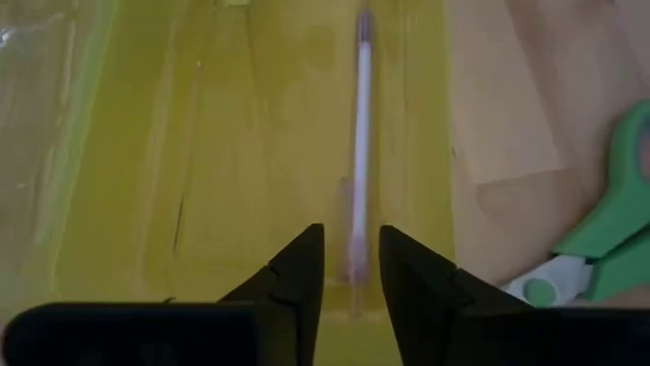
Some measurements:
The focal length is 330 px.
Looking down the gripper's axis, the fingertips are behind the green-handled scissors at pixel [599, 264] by 0.020 m.
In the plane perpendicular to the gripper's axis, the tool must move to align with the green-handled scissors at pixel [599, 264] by 0.103 m to the right and 0.021 m down.
